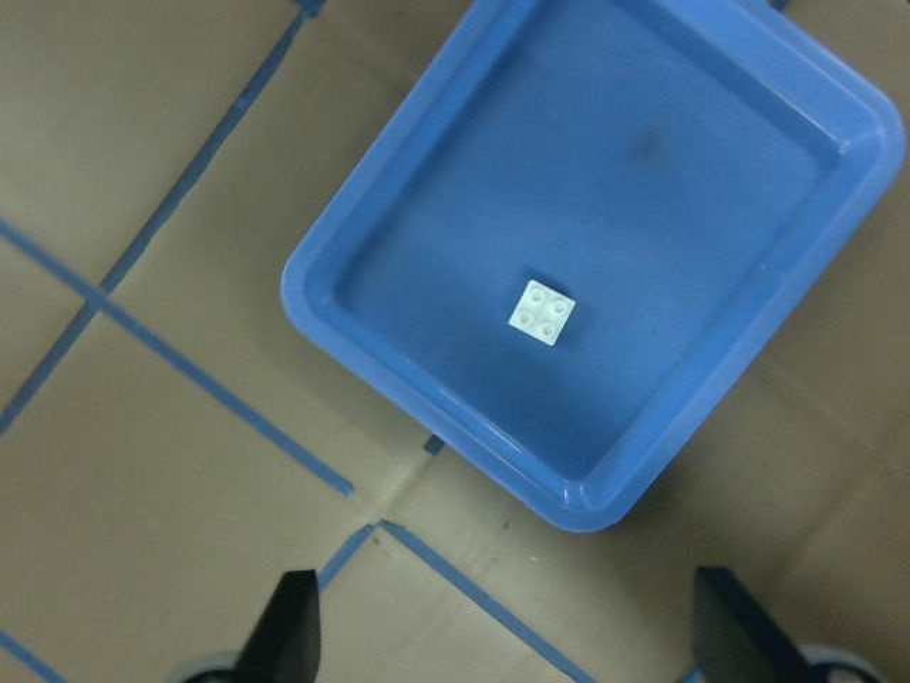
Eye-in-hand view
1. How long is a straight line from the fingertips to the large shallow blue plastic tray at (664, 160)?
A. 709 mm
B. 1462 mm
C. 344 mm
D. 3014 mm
C
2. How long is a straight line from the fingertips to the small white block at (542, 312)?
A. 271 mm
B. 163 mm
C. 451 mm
A
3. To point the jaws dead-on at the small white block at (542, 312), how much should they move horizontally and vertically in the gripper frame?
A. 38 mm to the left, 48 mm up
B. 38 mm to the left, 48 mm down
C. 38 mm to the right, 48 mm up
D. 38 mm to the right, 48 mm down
C
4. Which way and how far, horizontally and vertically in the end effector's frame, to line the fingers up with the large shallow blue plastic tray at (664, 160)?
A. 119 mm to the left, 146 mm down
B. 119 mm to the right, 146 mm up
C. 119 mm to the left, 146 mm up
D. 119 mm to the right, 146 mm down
B
